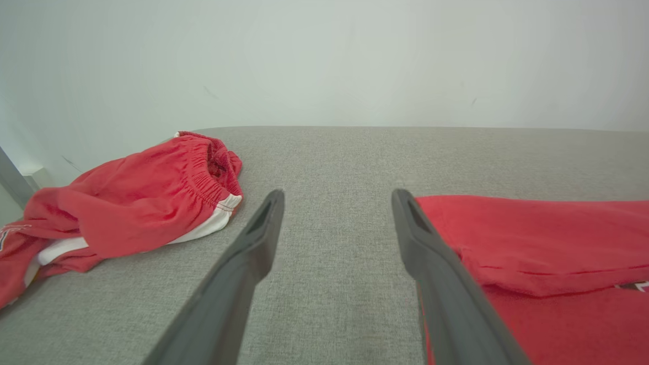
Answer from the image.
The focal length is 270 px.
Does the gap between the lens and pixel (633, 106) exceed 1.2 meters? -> no
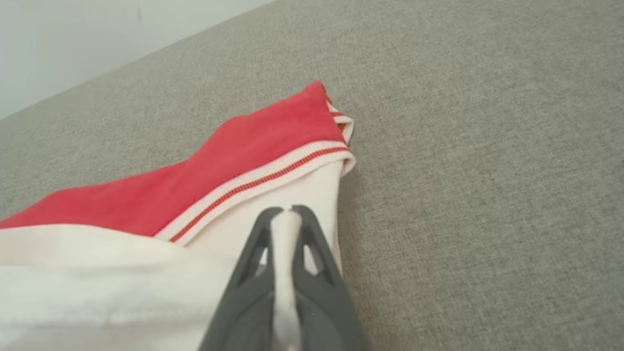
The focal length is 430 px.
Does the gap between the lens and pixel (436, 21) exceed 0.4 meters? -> no
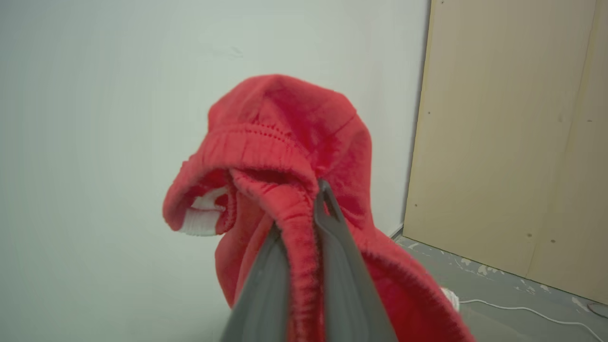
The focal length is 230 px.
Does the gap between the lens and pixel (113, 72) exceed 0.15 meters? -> yes
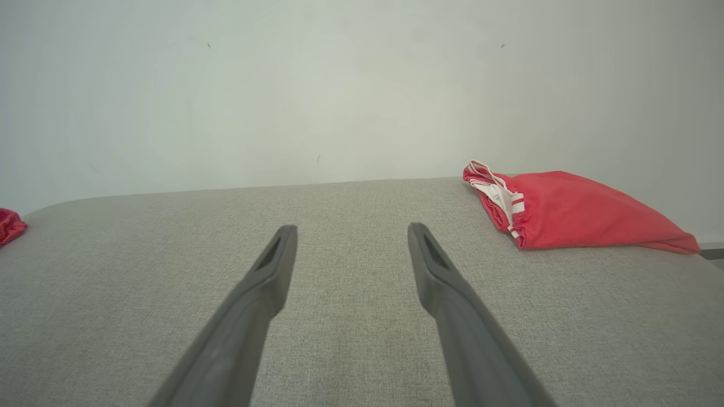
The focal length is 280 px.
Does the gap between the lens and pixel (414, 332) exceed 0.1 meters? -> yes
